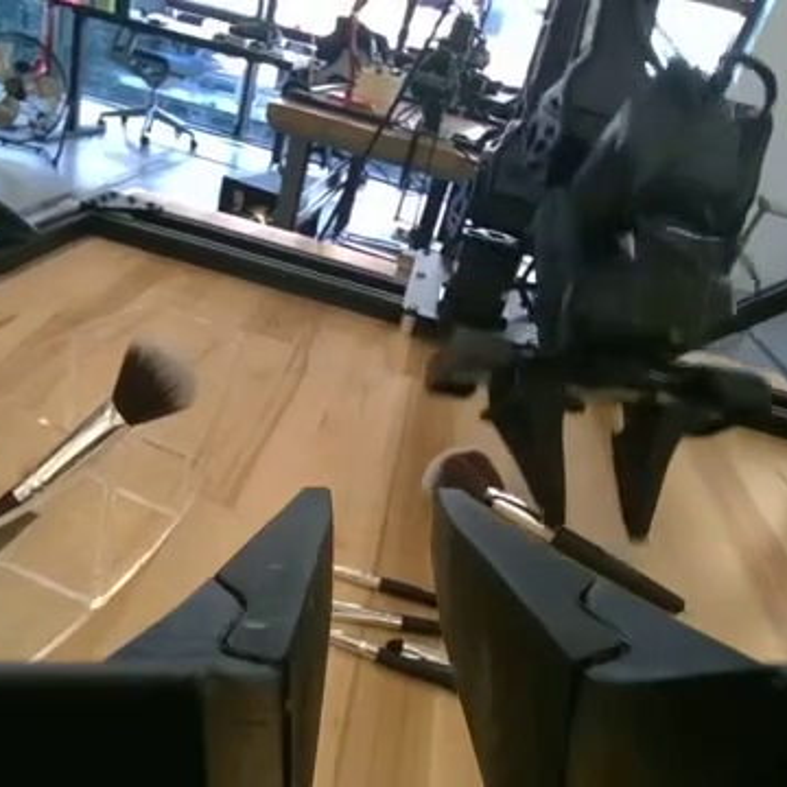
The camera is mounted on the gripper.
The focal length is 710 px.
The side of the gripper that the brush at (154, 390) is on is the left.
The approach depth from the fingertips to the brush at (154, 390) is about five inches.
